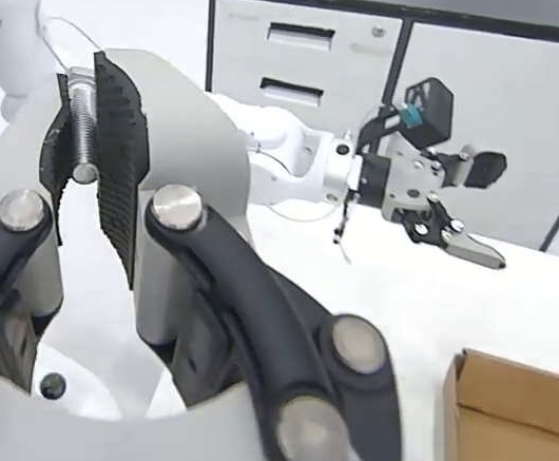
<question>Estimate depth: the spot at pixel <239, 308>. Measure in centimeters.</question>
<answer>roughly 8 centimeters</answer>
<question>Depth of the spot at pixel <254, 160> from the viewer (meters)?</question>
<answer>roughly 0.56 meters</answer>
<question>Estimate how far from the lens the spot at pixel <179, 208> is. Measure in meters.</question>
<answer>roughly 0.09 meters</answer>
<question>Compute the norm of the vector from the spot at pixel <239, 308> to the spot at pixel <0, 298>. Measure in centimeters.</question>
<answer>roughly 4 centimeters</answer>
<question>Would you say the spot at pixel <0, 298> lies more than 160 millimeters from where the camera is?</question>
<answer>no</answer>
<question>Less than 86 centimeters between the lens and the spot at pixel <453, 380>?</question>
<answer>yes</answer>
